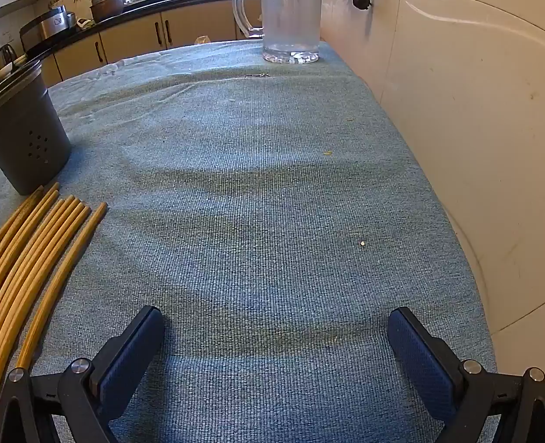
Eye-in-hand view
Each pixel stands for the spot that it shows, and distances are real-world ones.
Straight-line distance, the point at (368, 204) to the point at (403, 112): 323 millimeters.
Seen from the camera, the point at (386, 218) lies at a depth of 143 millimeters.
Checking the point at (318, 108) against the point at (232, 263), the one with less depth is the point at (232, 263).
